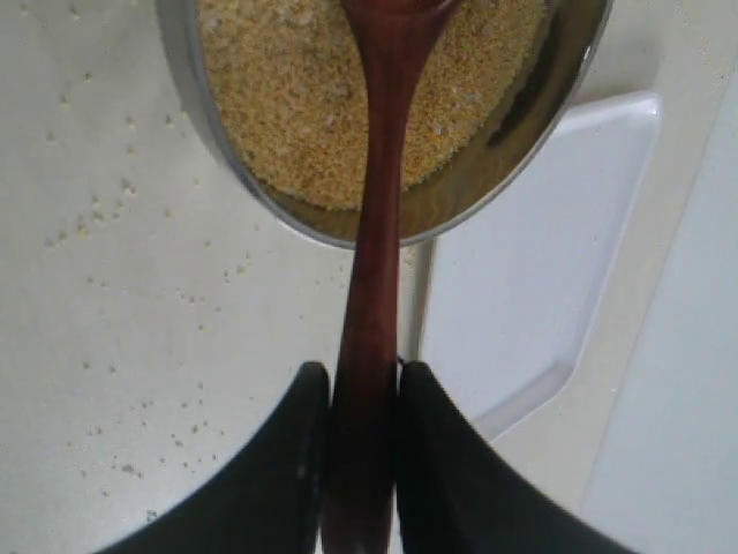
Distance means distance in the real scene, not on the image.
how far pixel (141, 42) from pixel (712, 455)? ~24.7 inches
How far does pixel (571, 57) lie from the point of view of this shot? ~7.4 inches
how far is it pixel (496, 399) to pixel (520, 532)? ~15.4 inches
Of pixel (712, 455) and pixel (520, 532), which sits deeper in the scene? pixel (712, 455)
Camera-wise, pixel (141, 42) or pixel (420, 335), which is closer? pixel (141, 42)
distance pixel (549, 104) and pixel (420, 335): ~6.6 inches
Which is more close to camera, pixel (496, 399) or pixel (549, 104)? pixel (549, 104)
